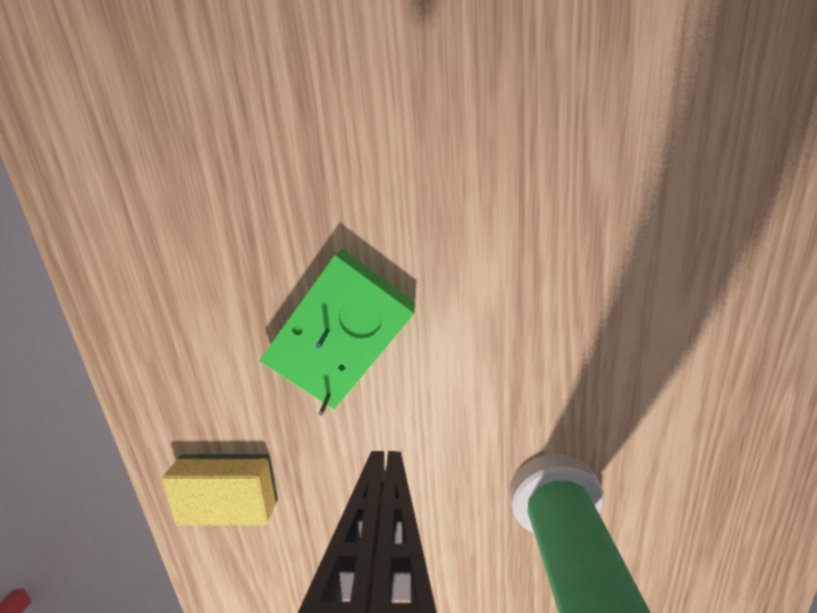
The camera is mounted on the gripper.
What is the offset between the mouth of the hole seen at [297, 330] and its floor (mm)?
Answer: 5
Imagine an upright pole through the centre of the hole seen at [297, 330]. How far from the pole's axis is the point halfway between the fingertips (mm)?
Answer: 94
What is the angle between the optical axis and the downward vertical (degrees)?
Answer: 19
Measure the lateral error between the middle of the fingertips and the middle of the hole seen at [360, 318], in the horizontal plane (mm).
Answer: 41
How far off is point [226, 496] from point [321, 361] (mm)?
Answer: 177
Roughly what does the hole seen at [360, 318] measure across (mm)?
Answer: 35
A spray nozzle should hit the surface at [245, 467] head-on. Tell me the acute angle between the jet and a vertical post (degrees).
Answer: 90
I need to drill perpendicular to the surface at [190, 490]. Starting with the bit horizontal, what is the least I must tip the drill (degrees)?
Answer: 90
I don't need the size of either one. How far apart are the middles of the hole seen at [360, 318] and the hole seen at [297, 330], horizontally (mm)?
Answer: 54
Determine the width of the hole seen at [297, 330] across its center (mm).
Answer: 9
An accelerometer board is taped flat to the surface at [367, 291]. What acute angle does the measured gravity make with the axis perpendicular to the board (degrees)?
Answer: 0
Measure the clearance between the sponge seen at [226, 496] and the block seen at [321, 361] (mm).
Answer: 105
